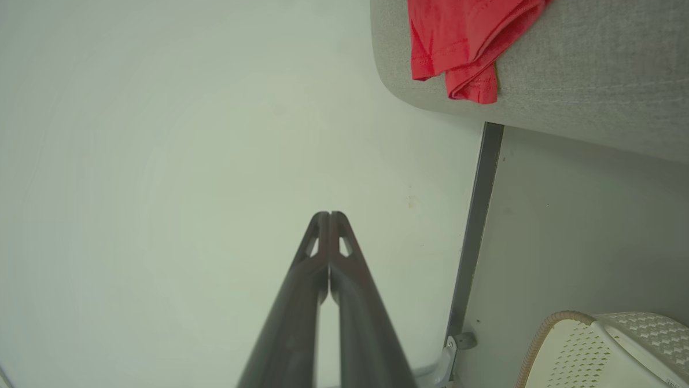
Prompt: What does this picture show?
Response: A gripper's two dark fingers point over a plain pale surface, with a red cloth on a grey upholstered piece and a cream perforated basket off to the right.

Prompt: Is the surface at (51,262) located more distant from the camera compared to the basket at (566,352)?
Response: yep

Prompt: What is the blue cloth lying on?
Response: The cloth is red, not blue, and it lies on a grey upholstered surface.

